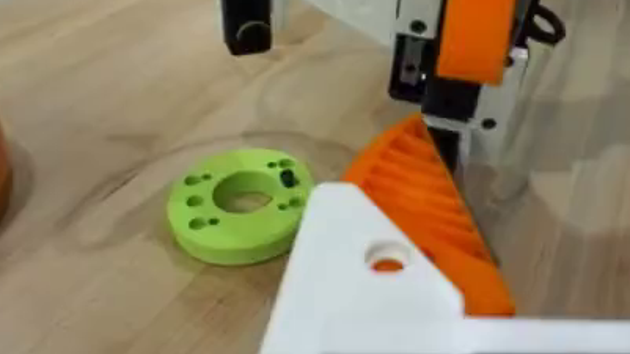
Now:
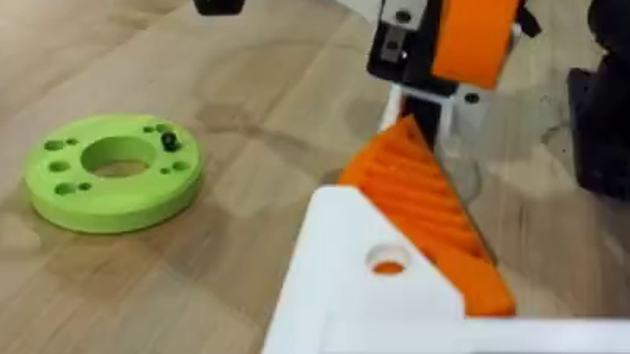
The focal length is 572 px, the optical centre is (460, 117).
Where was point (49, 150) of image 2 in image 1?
[187, 185]
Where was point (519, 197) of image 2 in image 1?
out of view
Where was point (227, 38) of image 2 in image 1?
[352, 66]
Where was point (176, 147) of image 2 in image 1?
[293, 183]
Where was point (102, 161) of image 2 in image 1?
[233, 193]
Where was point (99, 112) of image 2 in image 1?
[236, 144]
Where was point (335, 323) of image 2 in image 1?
on the gripper
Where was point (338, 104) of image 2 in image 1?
hidden
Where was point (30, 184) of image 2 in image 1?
[170, 218]
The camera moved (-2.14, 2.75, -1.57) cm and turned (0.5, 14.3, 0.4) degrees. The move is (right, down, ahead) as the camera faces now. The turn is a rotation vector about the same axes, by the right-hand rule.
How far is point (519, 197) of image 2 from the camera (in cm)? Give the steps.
In image 1: out of view, so can't triangulate
Depth by eye ~ 41.6 cm
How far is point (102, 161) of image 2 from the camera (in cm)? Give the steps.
In image 1: (233, 193)
Lens distortion: small
Corrected for the turn = (233, 193) rotated by (-0.5, -14.3, -0.4) degrees = (45, 212)
Disparity in x = 45 - 102 = -57 px
Pixels from centre = 45 - 460 = -415 px
Depth = (focal length * move right - pixels from centre * move ahead) / disparity = (572 * (-2.14) - (-415) * (-1.57)) / (-57) = (-1224.08 - 651.55) / (-57) = -1875.63 / (-57) = 32.9 cm
